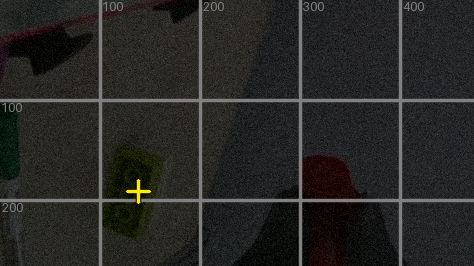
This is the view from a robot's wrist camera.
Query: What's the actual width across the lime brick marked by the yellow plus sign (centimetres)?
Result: ~3.9 cm
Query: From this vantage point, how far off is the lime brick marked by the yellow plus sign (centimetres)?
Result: ~46.5 cm
